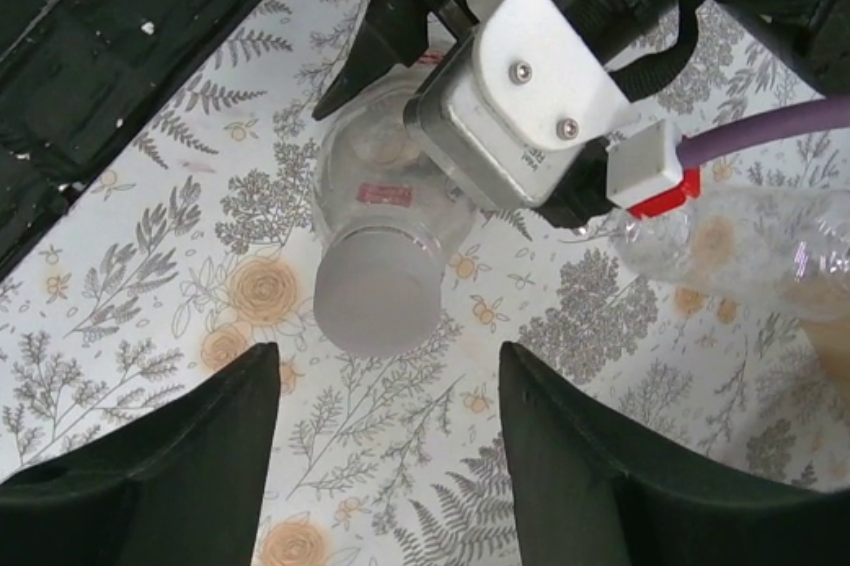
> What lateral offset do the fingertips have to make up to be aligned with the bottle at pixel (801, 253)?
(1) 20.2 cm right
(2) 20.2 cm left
1
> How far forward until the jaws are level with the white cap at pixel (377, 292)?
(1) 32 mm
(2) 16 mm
2
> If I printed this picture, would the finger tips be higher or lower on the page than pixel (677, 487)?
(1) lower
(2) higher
2
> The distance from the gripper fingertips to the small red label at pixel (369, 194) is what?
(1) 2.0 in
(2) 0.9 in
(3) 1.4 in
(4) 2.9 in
1
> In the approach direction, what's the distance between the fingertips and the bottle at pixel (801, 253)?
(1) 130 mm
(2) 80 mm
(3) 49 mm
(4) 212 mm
1
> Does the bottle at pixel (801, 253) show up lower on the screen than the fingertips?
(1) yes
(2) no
2
